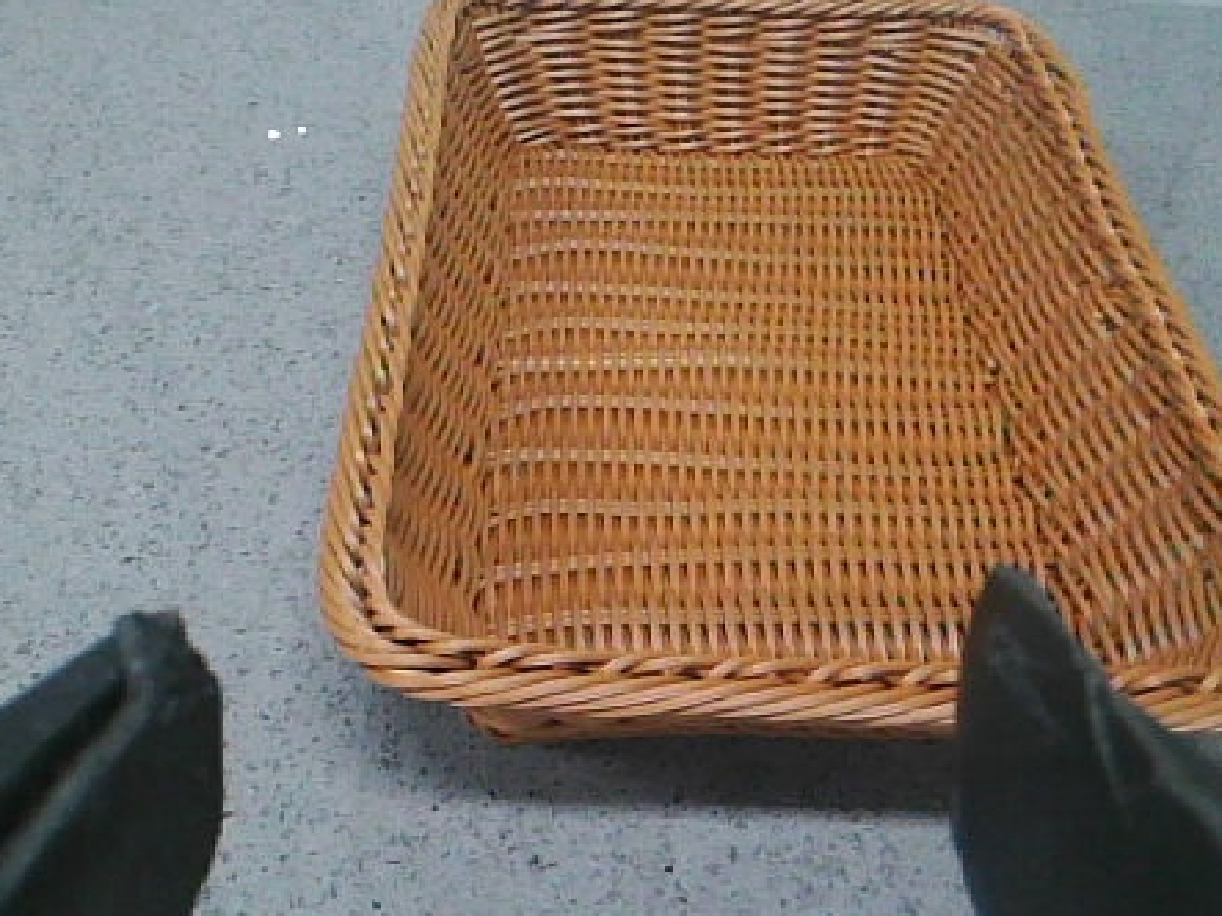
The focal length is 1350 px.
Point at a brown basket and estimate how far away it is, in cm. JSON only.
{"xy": [776, 315], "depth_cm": 47.6}
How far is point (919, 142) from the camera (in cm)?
55.3
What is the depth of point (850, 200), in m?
0.535
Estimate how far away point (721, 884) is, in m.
0.331
